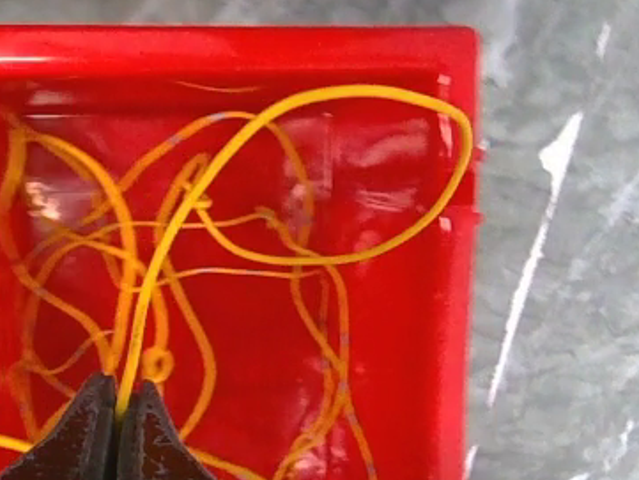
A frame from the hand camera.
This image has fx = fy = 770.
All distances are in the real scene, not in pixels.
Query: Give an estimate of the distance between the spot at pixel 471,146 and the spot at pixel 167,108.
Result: Approx. 8.3cm
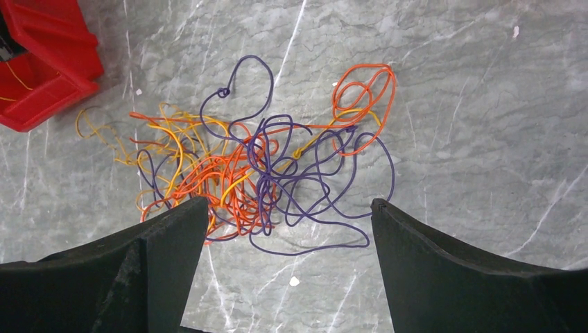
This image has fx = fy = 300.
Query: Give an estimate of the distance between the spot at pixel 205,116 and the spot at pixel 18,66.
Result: Approx. 24.4cm
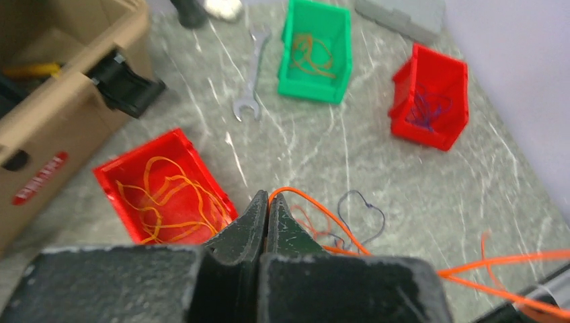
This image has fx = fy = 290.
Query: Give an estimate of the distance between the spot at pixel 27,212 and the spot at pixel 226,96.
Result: Approx. 32.6cm
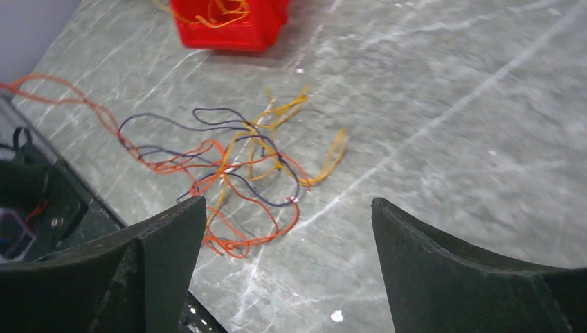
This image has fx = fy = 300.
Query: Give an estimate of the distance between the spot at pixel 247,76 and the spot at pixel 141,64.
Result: Approx. 19.4cm
